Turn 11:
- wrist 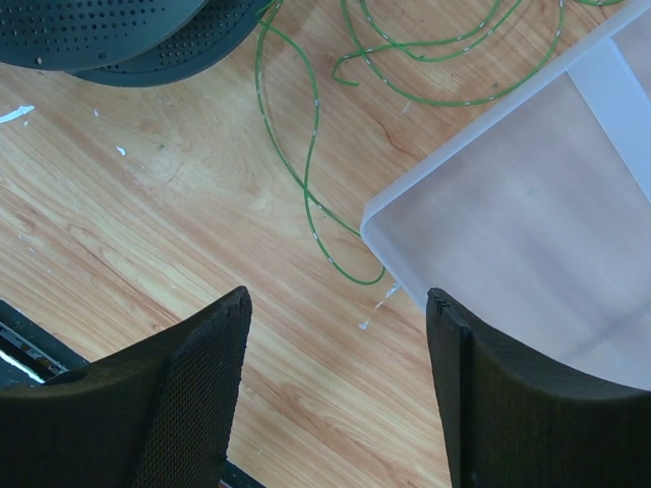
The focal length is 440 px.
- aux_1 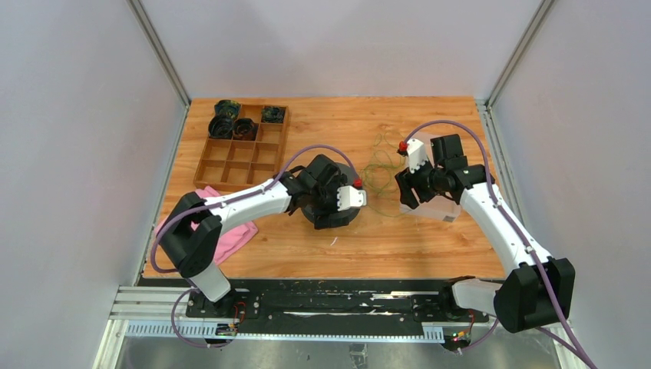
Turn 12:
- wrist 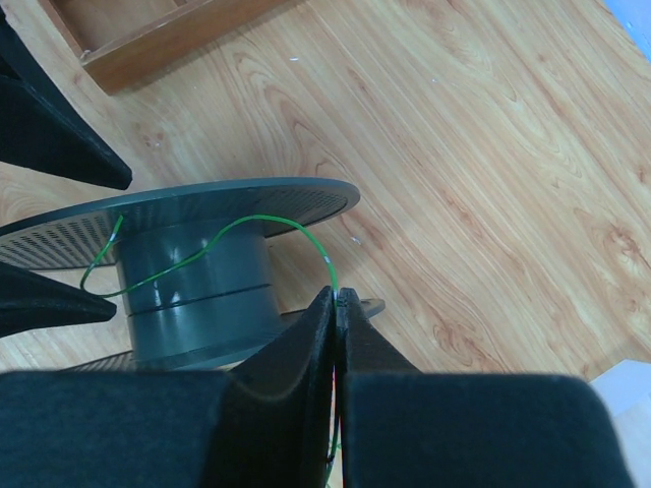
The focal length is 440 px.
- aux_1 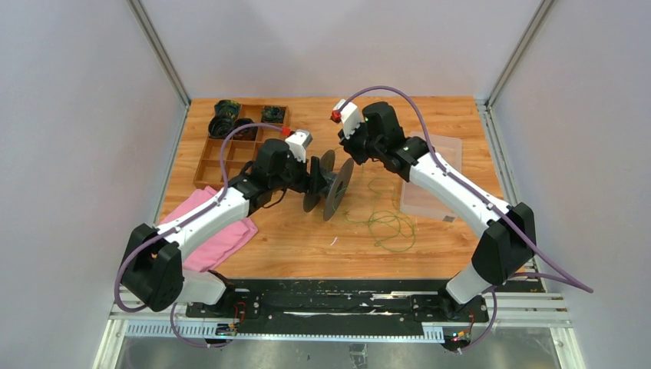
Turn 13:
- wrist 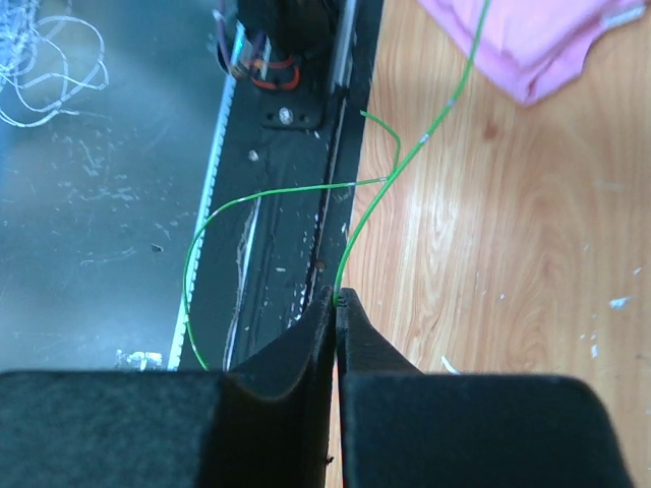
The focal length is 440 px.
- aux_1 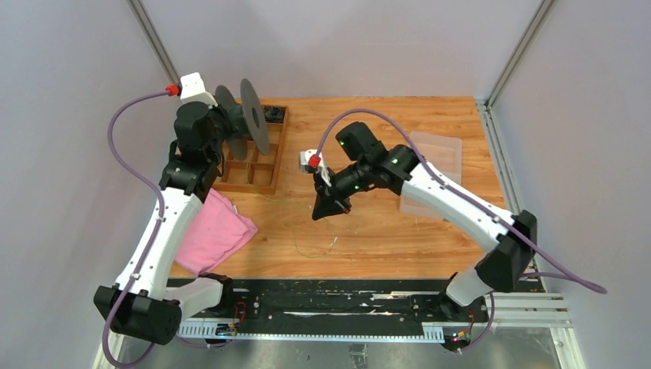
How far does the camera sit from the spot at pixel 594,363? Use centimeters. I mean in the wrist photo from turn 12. About 37.7 centimeters from the camera.
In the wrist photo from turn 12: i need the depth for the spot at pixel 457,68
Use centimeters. Estimated at 39.3 centimeters.
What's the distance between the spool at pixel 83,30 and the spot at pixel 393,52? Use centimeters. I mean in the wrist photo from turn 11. Best guess: 15.6 centimeters.
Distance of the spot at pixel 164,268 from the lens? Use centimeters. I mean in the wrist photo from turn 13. Estimated at 46.1 centimeters.
